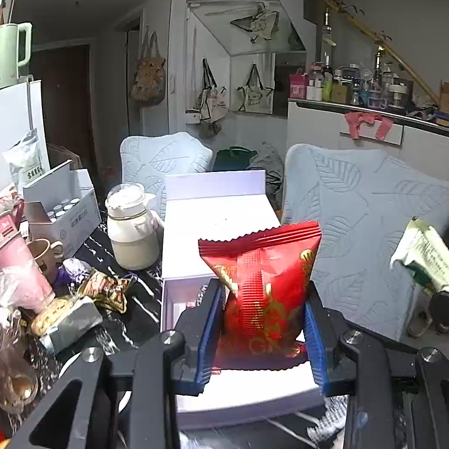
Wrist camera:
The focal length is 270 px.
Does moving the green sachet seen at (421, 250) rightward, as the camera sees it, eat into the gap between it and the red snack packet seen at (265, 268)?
no

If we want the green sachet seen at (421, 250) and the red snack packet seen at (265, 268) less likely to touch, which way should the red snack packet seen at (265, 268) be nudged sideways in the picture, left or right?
left

